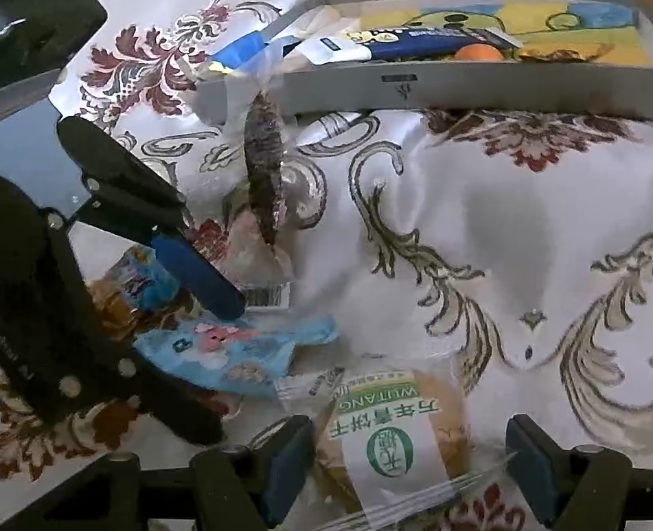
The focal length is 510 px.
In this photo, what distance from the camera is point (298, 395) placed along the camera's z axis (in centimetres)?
18.5

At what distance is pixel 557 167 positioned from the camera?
8.84 inches

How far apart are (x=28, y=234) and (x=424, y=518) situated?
15.4 cm

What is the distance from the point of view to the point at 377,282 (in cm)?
24.8

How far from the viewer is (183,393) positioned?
0.175 m

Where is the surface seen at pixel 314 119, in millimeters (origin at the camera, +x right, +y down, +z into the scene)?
(-10, -100, 345)

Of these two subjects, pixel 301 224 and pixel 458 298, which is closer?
pixel 458 298

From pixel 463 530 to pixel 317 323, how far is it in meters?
0.114

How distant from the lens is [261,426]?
18.2 centimetres

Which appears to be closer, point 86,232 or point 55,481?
point 55,481

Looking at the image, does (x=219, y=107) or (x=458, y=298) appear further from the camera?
(x=219, y=107)

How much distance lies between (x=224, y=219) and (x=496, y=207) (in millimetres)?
152

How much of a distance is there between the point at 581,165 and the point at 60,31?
0.764 ft

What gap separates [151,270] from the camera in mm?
276

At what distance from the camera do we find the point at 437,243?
0.243 meters

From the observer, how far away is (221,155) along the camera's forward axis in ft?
0.987

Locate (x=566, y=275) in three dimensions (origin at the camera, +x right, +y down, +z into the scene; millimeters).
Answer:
(105, 4, 209)
